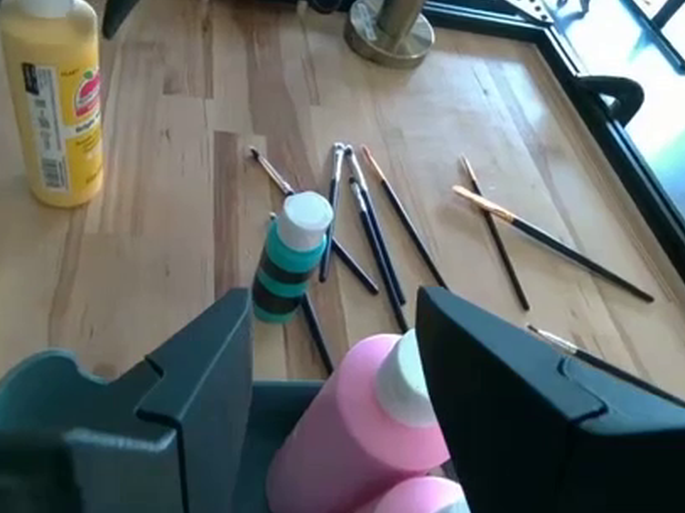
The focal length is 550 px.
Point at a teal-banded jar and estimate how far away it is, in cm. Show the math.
Pixel: (294, 245)
Endpoints: (264, 249), (316, 264)
Size in pixels = sqrt((316 - 264)**2 + (264 - 249)**2) = 54 px
Actual size ~ 3.0 cm
Distance from the camera = focal length * actual size / size in pixels = 550 * 3.0 / 54 = 30.6 cm
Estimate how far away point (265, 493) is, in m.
0.286
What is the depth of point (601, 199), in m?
0.516
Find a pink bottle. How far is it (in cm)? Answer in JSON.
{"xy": [366, 442], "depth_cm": 18.0}
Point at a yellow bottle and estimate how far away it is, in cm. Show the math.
Pixel: (48, 19)
Endpoints: (9, 81), (100, 76)
Size in pixels = sqrt((100 - 9)**2 + (81 - 76)**2) = 91 px
Actual size ~ 4.8 cm
Distance from the camera = focal length * actual size / size in pixels = 550 * 4.8 / 91 = 29.0 cm
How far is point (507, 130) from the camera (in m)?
0.553
